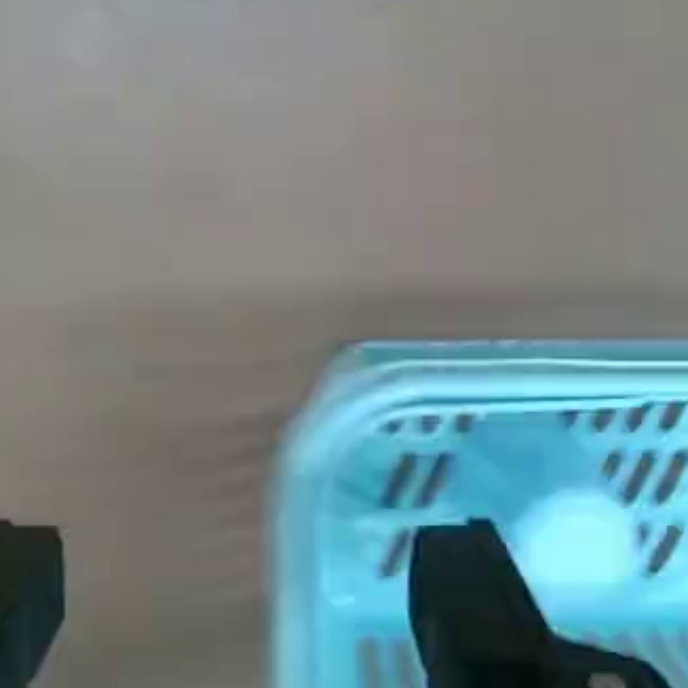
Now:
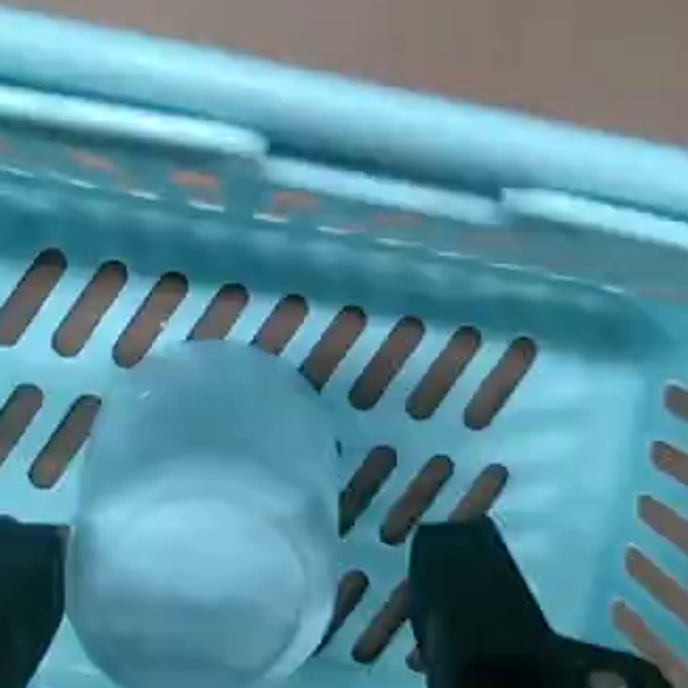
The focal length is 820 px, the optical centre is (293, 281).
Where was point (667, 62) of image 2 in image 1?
out of view
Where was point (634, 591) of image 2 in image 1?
out of view
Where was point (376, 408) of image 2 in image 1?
[607, 430]
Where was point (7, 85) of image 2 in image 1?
[558, 398]
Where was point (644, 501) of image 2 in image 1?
out of view
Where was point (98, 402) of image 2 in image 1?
[452, 455]
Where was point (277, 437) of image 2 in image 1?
[589, 470]
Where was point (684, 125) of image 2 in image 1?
out of view
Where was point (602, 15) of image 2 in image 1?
out of view
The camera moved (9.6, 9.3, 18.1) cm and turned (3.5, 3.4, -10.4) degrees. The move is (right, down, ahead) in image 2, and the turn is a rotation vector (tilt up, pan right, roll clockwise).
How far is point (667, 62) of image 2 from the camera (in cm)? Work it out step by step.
Match in image 1: out of view, so can't triangulate
Estimated depth ≈ 25.1 cm
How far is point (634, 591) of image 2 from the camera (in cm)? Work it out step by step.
Match in image 1: out of view, so can't triangulate
Estimated depth ≈ 24.7 cm
